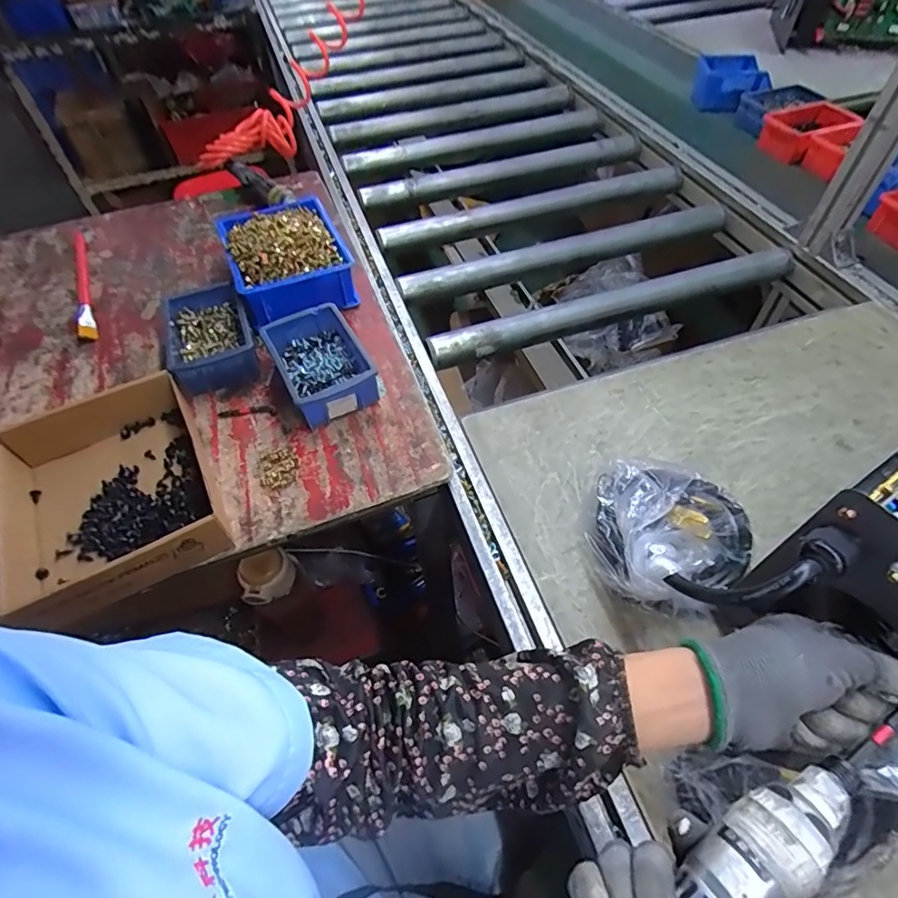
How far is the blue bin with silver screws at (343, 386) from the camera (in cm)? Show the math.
Endpoints: (298, 312), (348, 414)
Actual size ~ 13.0 cm
Apparent size = sqrt((348 - 298)**2 + (414 - 312)**2) = 114 px
Focal length ~ 510 px
Distance = focal length * actual size / apparent size = 510 * 13.0 / 114 = 58.2 cm
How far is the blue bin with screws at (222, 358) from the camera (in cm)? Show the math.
Endpoints: (195, 290), (215, 391)
Actual size ~ 12.7 cm
Apparent size = sqrt((215 - 195)**2 + (391 - 290)**2) = 103 px
Distance = focal length * actual size / apparent size = 510 * 12.7 / 103 = 62.9 cm
